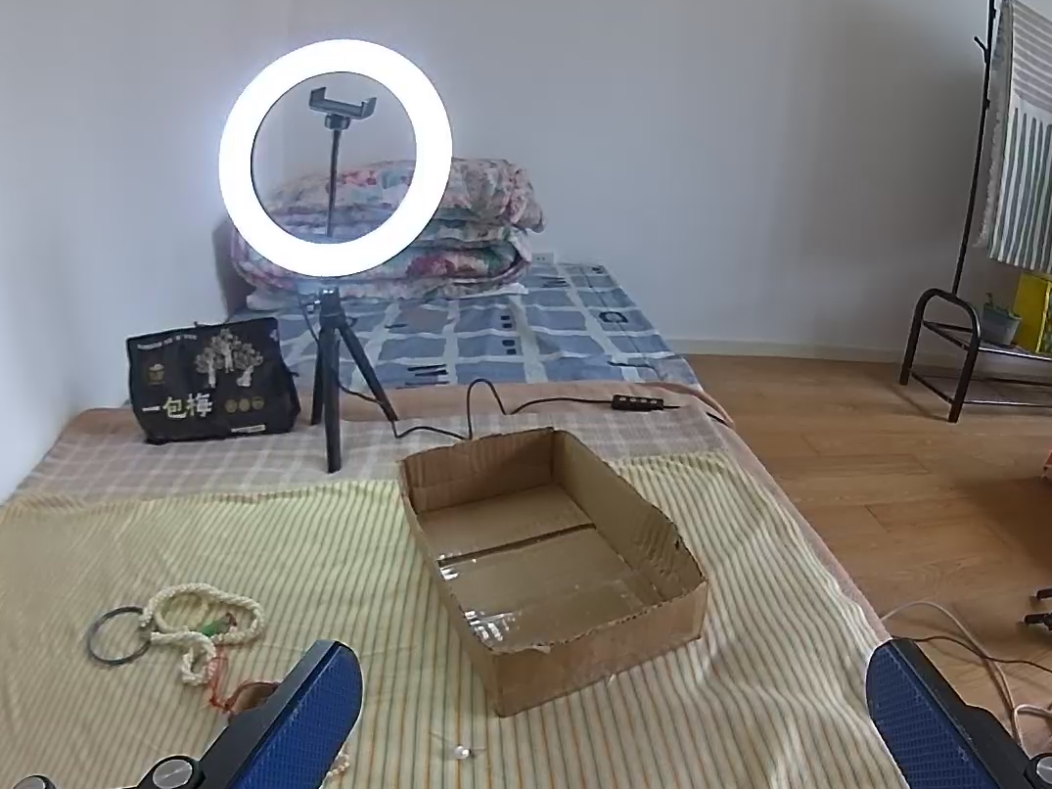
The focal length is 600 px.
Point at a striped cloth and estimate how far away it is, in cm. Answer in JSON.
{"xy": [1030, 151], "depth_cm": 142.7}
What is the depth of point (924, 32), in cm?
153.8
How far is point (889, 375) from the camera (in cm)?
203.6
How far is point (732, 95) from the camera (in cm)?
162.7
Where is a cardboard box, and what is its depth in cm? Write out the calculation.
Location: (564, 576)
Edges: (444, 595), (649, 504)
Apparent size = √((649 − 444)² + (595 − 504)²) = 224 px
Physical size ≈ 18.1 cm
Distance from the camera = focal length × physical size ÷ apparent size = 600 × 18.1 ÷ 224 = 48.5 cm
